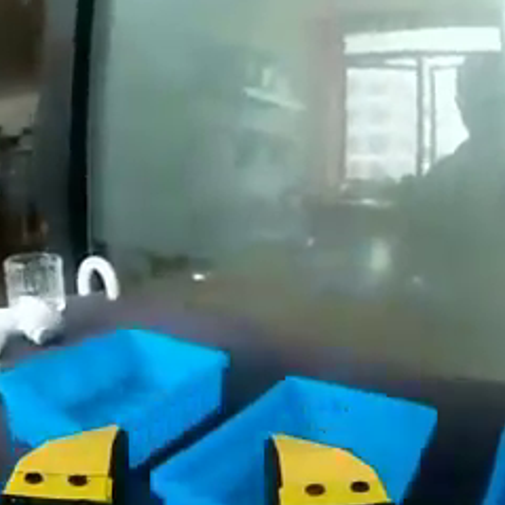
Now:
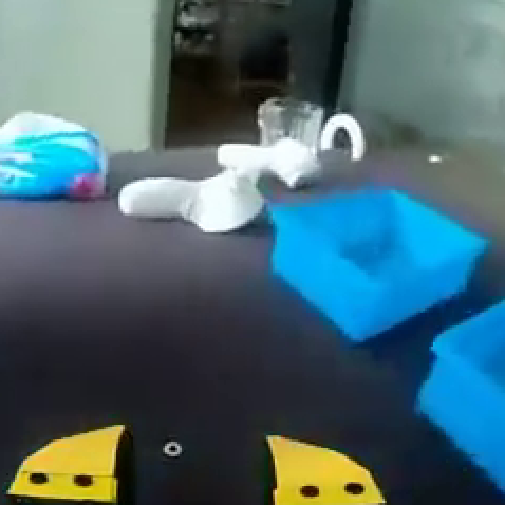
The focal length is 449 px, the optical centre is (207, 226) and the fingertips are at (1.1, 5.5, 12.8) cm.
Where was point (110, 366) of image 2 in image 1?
out of view
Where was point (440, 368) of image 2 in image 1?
[171, 504]
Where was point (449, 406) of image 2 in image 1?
out of view
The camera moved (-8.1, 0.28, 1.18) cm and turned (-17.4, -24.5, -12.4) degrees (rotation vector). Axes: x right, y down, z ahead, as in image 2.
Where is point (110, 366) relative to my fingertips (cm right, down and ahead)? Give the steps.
Same point in image 1: out of view, so can't triangulate
Estimated depth ≈ 25.4 cm
Right of the camera ≈ -5.8 cm
Down from the camera ≈ 8.3 cm
Offset = (right, down, depth) - fingertips = (-5.8, 8.3, 25.4) - (1.1, 5.5, 12.8) = (-6.9, 2.8, 12.6) cm
If I closed now, would that point be between the fingertips? no
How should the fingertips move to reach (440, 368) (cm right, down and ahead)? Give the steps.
Same point in image 1: (171, 504)
Lens distortion: too large to triangulate
Estimated depth ≈ 22.2 cm
Right of the camera ≈ 13.2 cm
Down from the camera ≈ 8.1 cm
Offset = (right, down, depth) - fingertips = (13.2, 8.1, 22.2) - (1.1, 5.5, 12.8) = (12.1, 2.6, 9.4) cm
If I closed now, would that point be between the fingertips? no
